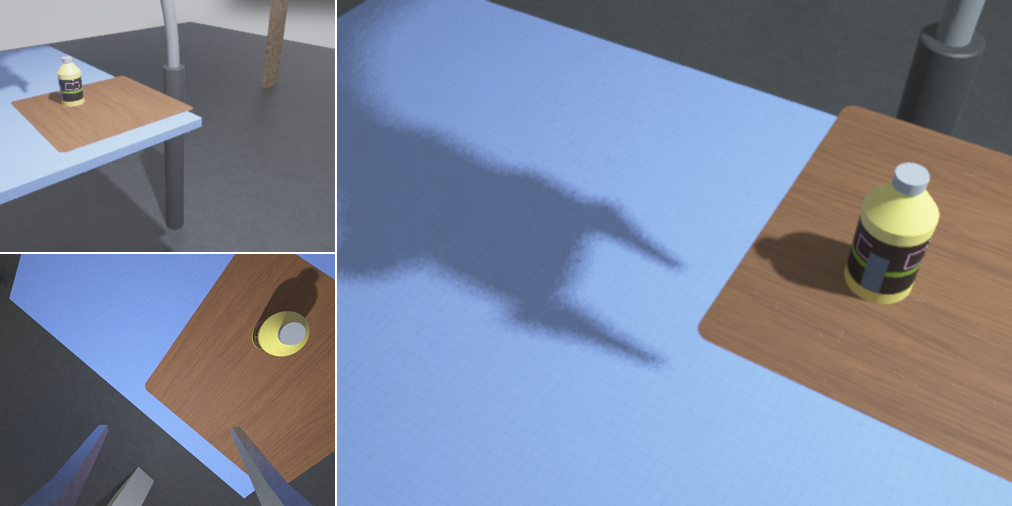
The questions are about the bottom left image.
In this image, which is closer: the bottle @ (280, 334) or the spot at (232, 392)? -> The bottle @ (280, 334)
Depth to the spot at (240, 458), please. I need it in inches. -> Around 18.1in
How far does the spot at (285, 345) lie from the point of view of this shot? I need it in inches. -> Around 10.7in
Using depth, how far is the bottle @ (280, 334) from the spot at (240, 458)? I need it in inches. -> Around 13.1in
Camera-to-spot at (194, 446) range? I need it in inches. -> Around 19.4in
